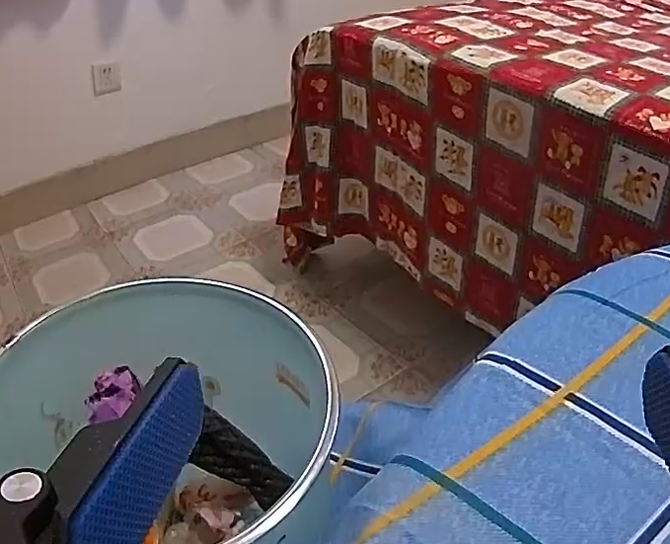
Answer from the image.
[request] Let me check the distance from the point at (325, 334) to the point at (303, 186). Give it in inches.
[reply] 12.1
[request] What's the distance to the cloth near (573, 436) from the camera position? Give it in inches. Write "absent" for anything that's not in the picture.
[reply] 10.2
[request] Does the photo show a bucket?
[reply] Yes.
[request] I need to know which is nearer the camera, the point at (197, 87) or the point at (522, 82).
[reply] point at (522, 82)
